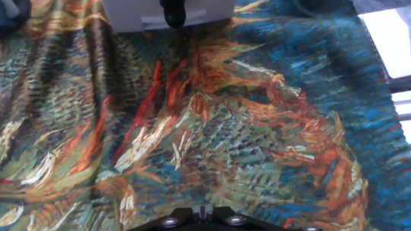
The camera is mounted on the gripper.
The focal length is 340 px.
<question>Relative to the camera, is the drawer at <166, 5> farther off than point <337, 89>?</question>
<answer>nope</answer>
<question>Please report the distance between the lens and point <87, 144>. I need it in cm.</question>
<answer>40.7 cm</answer>
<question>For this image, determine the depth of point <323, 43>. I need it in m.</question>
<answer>0.449 m</answer>
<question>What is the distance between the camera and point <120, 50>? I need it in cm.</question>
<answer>45.3 cm</answer>
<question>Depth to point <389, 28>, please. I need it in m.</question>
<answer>0.459 m</answer>
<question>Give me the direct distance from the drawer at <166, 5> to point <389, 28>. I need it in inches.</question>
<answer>11.8 in</answer>
